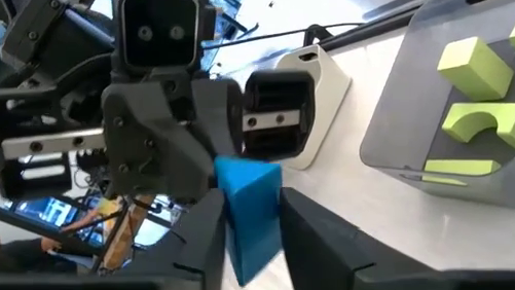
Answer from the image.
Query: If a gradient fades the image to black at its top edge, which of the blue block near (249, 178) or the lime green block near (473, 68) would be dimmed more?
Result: the lime green block
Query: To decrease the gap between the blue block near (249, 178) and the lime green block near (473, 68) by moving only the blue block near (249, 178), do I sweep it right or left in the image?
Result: right
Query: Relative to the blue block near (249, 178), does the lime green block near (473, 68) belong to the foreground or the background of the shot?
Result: the background
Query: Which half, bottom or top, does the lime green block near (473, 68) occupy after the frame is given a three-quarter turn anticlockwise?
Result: bottom
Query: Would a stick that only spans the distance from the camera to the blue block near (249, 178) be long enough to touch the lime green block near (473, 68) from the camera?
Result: no
